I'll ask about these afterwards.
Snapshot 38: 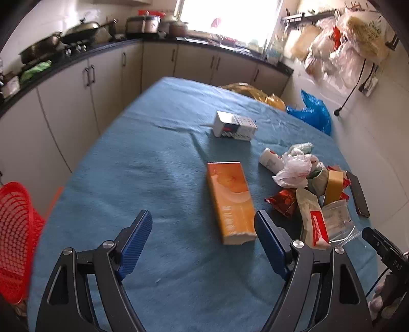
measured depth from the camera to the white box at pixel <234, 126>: 26.8cm
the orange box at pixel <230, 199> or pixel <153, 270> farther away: the orange box at pixel <230, 199>
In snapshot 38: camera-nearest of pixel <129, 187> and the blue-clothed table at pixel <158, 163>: pixel <129, 187>
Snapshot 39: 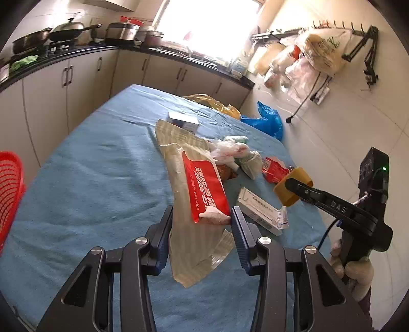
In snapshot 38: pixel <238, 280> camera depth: 13.8cm
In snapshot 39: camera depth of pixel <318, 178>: 55.6cm
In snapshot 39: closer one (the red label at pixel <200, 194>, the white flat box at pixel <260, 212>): the red label
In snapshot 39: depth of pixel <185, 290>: 14.5cm
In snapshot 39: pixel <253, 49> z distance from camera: 137.1cm
